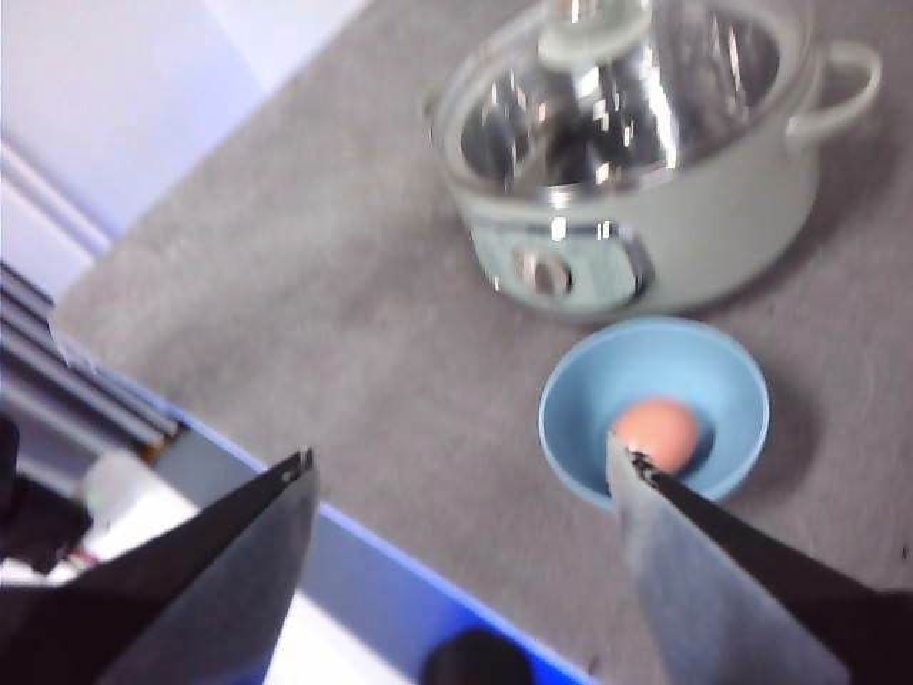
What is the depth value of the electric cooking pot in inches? 20.4
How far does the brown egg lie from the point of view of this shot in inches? 14.1
